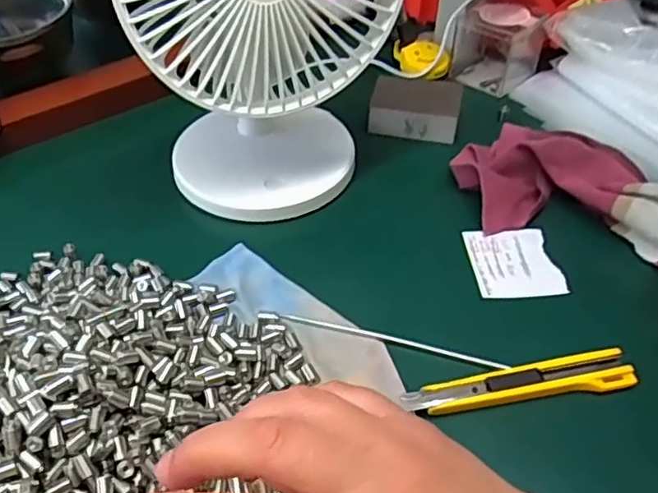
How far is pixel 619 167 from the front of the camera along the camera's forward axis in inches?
17.27

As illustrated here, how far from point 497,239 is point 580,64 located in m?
0.211

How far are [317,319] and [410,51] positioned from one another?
31.2 cm

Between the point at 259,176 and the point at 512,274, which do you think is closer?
the point at 512,274

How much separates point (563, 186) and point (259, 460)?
1.107ft

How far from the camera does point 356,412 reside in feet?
0.700

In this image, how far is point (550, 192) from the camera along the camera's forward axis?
17.76 inches

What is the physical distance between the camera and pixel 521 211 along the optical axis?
0.451 meters

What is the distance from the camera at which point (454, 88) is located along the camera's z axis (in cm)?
52.6

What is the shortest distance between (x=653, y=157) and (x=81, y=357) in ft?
1.432

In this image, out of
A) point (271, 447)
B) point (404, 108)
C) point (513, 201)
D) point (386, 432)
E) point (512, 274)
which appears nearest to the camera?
point (271, 447)

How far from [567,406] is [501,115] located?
0.878ft

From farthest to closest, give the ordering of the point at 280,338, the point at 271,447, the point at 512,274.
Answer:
the point at 512,274 > the point at 280,338 > the point at 271,447

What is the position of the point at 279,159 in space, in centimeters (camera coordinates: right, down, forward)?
(-3.8, -6.3, 46.8)

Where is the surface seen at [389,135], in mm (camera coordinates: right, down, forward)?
(47, -88, 519)

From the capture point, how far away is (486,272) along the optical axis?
409mm

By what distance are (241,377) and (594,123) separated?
14.80 inches

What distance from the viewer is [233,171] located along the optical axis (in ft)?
1.507

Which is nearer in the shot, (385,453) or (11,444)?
(385,453)

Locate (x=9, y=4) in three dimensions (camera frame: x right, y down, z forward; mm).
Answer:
(-301, -227, 583)

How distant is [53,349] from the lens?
310 mm

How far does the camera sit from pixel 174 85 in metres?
0.366
